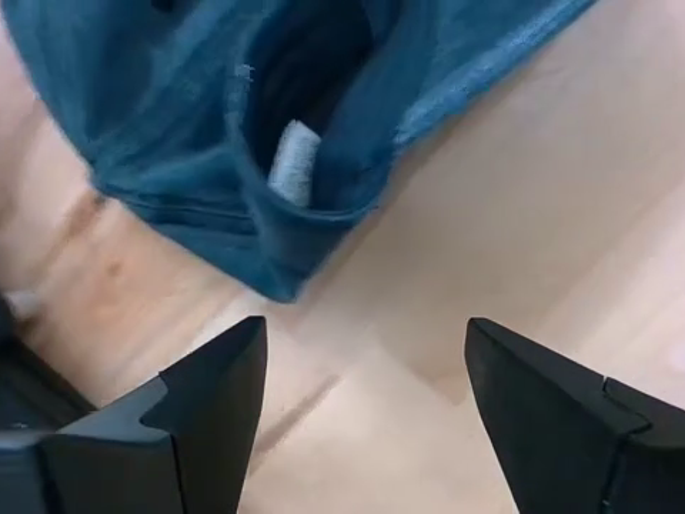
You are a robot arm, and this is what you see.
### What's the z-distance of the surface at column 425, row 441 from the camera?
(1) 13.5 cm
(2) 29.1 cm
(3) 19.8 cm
3

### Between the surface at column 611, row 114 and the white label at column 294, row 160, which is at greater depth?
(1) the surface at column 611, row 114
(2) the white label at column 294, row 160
1

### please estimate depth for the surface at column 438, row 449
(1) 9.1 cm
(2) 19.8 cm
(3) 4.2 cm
2

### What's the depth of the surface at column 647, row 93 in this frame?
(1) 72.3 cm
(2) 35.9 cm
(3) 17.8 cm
3

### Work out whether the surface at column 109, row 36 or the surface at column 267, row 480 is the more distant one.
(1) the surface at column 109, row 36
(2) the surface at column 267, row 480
2

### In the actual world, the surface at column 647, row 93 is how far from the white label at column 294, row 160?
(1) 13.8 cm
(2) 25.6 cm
1

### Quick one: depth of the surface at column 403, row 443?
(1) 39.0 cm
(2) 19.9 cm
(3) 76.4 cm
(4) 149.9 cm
2

